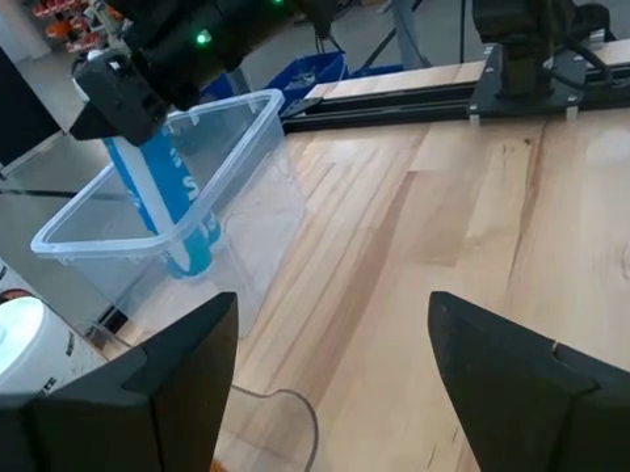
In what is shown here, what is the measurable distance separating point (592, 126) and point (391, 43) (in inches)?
118.90

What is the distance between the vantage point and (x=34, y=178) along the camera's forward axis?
12.395 ft

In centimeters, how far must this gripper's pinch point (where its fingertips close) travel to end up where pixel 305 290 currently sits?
32.7

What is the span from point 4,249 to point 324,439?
3319mm

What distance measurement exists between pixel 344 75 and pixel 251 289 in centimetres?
252.5

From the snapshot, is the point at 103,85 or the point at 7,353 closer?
the point at 7,353

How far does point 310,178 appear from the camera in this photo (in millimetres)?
596

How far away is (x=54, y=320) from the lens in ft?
0.51

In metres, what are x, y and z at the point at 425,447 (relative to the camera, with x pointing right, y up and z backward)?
(0.074, -0.143, -0.286)

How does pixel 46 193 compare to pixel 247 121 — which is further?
pixel 46 193

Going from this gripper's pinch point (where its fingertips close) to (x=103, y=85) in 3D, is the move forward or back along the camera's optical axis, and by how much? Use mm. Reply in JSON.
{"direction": "forward", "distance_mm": 137}

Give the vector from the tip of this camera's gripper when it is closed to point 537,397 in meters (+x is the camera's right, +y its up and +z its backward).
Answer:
(0.029, -0.005, 0.042)

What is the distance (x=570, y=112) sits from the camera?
0.50 m

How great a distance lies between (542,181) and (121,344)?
18.95 inches

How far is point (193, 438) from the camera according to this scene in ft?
0.24

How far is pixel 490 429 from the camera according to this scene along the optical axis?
3.17 inches

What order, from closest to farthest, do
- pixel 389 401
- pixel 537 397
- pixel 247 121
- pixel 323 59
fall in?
pixel 537 397 < pixel 389 401 < pixel 247 121 < pixel 323 59

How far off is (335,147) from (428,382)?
40.6cm

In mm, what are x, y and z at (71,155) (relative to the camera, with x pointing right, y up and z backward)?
(-2288, 759, -3882)

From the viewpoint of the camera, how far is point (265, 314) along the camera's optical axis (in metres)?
0.43

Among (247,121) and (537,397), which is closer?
(537,397)

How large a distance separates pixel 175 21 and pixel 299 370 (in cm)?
28.7

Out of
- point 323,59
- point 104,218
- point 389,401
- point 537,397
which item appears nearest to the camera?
point 537,397

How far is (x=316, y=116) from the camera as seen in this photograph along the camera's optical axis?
0.70m

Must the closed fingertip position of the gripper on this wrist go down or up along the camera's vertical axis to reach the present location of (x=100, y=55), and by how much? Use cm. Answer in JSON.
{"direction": "up", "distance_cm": 12.8}

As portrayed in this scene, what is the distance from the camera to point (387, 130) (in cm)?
62.7

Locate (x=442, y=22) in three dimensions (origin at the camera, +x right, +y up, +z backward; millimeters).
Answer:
(915, 1530, -3083)
